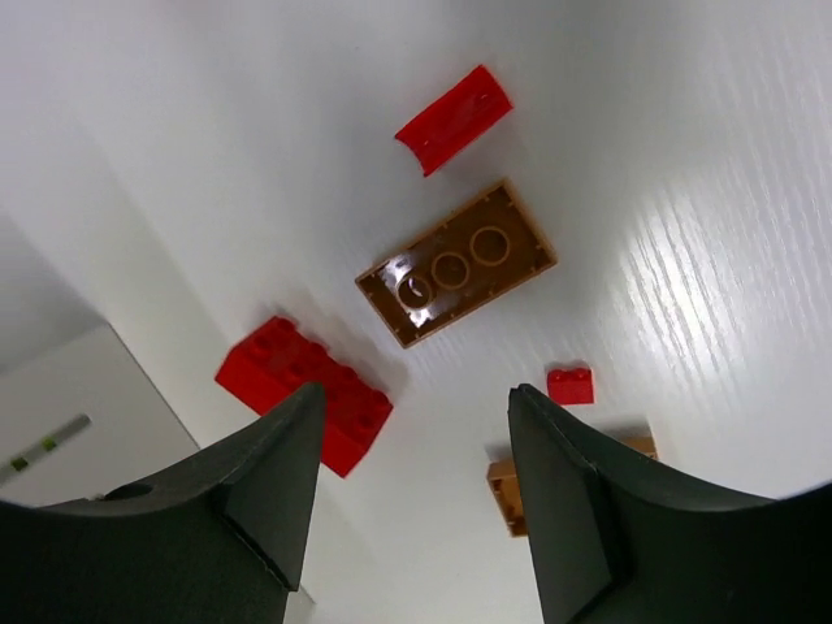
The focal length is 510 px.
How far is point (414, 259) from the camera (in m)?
0.18
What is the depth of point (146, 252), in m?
0.22
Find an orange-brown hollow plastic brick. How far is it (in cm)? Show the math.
Location: (481, 252)
Edges: (381, 315), (531, 219)
Apparent size = √((531 - 381)² + (315 - 219)²) = 178 px
Real size ≈ 6.3 cm
Depth = focal length × real size / apparent size = 510 × 6.3 / 178 = 18.1 cm
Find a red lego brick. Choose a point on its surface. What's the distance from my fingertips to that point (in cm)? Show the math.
Where the fingertips would meet: pixel (415, 392), depth ≈ 14.9 cm
Red lego brick: pixel (477, 103), depth ≈ 15.3 cm
Forward = object depth - fingertip depth = 15.3 - 14.9 = 0.4 cm
Right of the fingertips ≈ 1.8 cm
Down from the fingertips ≈ -8.6 cm
Distance = √(forward² + right² + down²) = √(0.4² + 1.8² + (-8.6)²) = 8.8 cm
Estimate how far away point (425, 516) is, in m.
0.23
